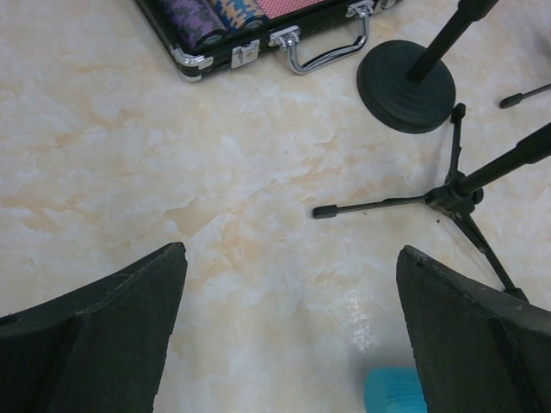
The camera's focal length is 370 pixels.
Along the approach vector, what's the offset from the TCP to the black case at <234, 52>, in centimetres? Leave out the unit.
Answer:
23.9
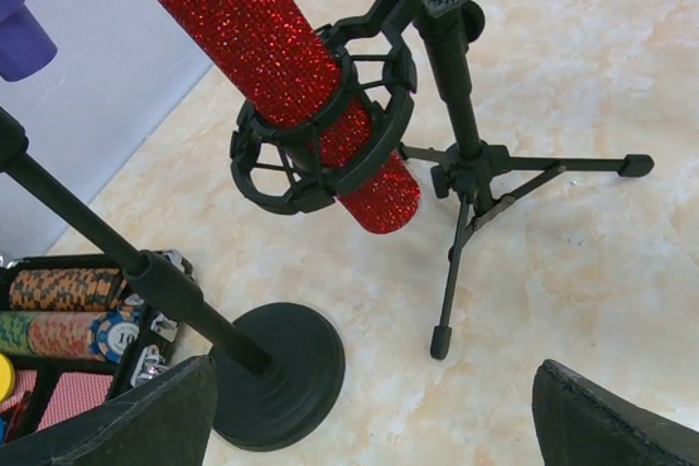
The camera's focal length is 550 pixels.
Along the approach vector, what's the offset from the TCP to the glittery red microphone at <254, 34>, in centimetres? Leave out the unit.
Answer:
12.2
